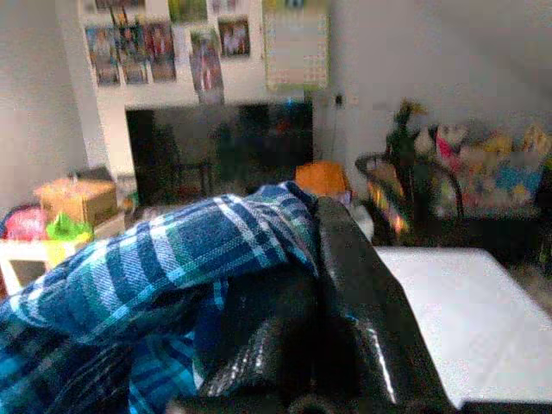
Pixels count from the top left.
Locate the blue plaid shirt with one point. If something is missing from the image, reply "N/A".
163,275
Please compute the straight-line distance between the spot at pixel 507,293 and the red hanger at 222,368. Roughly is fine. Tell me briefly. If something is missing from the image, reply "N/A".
N/A
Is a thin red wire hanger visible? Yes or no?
No
